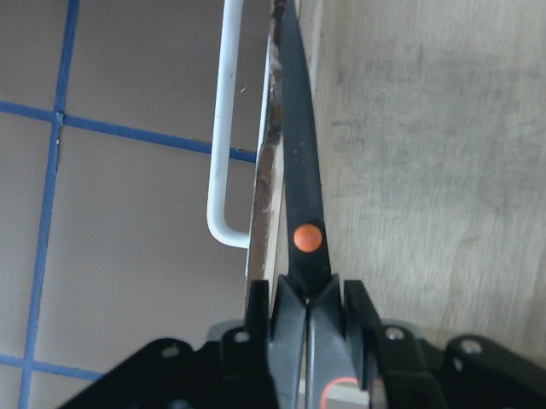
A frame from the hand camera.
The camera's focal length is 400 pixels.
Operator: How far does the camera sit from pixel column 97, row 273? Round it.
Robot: 38 centimeters.
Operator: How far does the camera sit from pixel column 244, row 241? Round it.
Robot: 24 centimeters.
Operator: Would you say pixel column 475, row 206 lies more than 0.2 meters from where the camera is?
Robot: Yes.
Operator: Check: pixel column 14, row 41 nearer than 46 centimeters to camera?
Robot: Yes.
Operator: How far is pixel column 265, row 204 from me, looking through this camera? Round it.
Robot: 21 centimeters.
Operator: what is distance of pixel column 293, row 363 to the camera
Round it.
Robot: 14 centimeters.
